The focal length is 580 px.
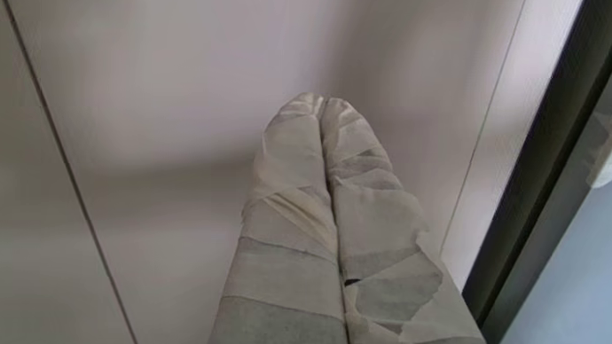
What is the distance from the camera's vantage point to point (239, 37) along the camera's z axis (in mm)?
511

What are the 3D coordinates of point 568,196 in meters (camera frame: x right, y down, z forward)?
(0.320, 0.029, 0.744)

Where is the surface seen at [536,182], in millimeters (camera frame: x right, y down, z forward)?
(302, 12, 797)

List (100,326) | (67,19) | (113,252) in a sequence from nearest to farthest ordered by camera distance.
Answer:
(67,19), (113,252), (100,326)

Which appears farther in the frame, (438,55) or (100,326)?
(100,326)

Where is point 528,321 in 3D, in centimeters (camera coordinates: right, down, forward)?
(34.5, 23.3, 95.4)

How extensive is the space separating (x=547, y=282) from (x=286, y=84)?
1.722ft

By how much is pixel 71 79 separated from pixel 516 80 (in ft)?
1.535

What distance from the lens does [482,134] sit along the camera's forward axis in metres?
0.716

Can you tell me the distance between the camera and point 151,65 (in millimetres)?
504

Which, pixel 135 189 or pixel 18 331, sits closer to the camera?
pixel 135 189

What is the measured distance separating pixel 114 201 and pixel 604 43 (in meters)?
0.552

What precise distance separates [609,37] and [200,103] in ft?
1.427

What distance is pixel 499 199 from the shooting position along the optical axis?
2.736 feet

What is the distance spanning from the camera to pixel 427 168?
732 mm

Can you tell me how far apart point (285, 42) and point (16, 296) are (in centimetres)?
46.1

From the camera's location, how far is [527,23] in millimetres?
601

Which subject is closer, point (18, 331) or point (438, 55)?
point (438, 55)

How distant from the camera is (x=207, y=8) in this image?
1.574 ft

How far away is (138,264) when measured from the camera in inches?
28.15

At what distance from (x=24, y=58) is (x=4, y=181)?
0.151m

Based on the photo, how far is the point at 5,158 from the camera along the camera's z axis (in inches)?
21.03

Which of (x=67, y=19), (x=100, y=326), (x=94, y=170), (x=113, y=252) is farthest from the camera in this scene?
(x=100, y=326)
